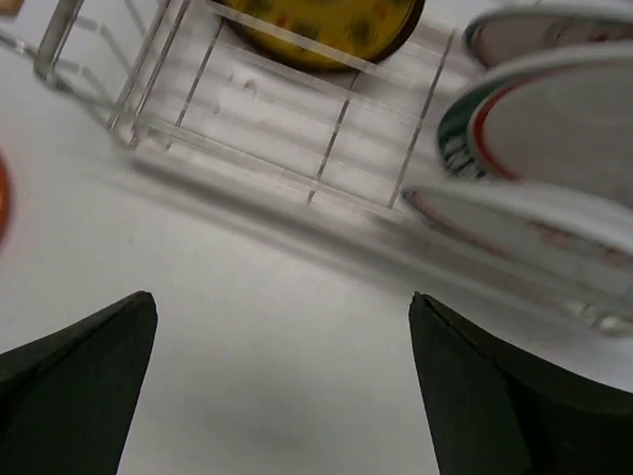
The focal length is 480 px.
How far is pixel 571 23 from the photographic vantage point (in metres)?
0.221

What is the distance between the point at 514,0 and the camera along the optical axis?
1.380ft

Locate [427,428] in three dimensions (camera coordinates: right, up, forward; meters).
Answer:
(0.088, -0.151, 0.376)

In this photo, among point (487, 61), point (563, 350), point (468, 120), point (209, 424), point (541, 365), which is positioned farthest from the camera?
point (563, 350)

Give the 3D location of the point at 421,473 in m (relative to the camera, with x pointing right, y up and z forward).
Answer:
(0.082, -0.185, 0.372)

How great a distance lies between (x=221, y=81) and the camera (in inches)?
14.82

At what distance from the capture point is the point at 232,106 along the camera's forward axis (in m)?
0.377

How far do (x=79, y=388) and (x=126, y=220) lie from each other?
297 millimetres

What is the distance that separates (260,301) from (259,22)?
0.671 ft

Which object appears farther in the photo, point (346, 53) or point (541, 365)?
point (346, 53)

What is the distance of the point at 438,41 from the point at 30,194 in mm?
350

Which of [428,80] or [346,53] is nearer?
[346,53]

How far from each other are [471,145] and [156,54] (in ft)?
0.824

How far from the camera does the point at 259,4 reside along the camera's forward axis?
13.16 inches

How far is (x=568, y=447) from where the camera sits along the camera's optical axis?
0.063 meters

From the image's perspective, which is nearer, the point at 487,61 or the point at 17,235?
the point at 487,61

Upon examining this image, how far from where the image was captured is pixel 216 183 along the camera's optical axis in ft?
1.238

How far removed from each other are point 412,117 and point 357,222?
0.097m

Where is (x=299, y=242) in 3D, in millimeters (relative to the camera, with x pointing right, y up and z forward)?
(-13, -4, 383)

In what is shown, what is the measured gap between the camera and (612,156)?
29.2cm

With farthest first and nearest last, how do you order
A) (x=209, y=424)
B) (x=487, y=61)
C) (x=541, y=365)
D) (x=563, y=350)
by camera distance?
(x=563, y=350), (x=209, y=424), (x=487, y=61), (x=541, y=365)

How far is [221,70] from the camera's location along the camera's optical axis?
377 mm

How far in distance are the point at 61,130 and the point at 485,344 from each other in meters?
0.378
